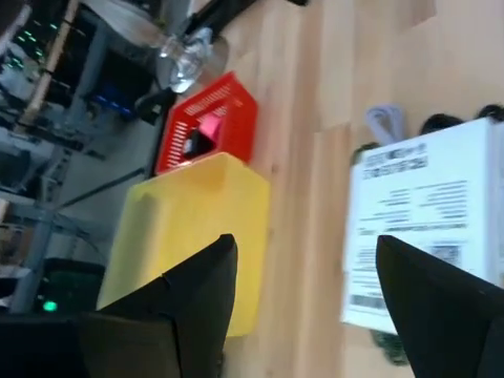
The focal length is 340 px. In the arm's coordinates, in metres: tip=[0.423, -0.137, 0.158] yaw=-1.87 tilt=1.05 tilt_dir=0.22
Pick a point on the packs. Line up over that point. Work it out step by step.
Packs: at (444, 214)
Where the gripper would land: (464, 315)
Gap right in the image ≈ 0.020 m (measured parallel to the ground, though from here the point appears left of the landing spot)
Gap up in the image ≈ 0.040 m
Image right, in the arm's axes = (cos(yaw), sin(yaw)) = (cos(-1.87), sin(-1.87)) = (-0.295, -0.956)
Image up, in the arm's axes = (-sin(yaw), cos(yaw)) = (0.956, -0.295)
Move = gap right * image right + gap up * image up = 0.020 * (-0.295, -0.956) + 0.040 * (0.956, -0.295) = (0.032, -0.031) m
Target = tip + move = (0.423, -0.137) + (0.032, -0.031) = (0.455, -0.168) m
Distance to move = sqrt(0.032^2 + (-0.031)^2) = 0.045 m
Lined up already (within 0.02 m)? 0.045 >= 0.02, so no
